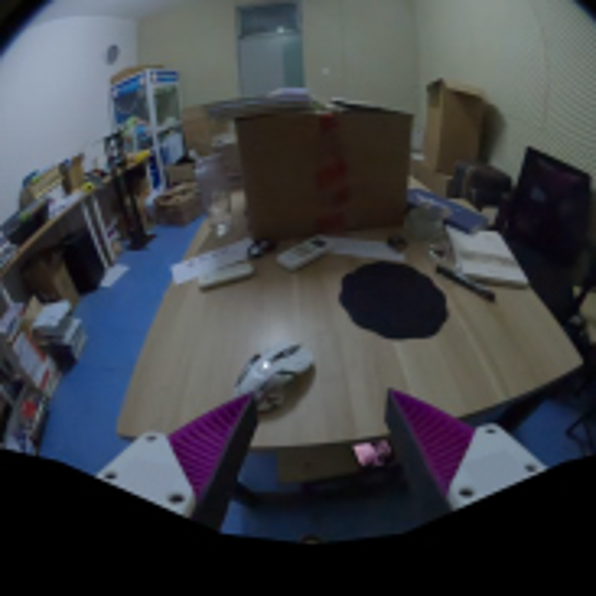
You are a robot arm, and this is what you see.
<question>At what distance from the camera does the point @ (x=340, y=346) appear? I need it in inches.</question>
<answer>16.7</answer>
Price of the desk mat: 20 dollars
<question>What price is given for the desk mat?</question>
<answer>20 dollars</answer>
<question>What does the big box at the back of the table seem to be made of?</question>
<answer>Brown cardboard</answer>
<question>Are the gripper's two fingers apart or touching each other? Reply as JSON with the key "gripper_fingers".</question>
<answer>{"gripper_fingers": "apart"}</answer>
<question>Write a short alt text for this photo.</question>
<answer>A two-fingered gripper faces a cluttered table in a room with a blue floor.</answer>
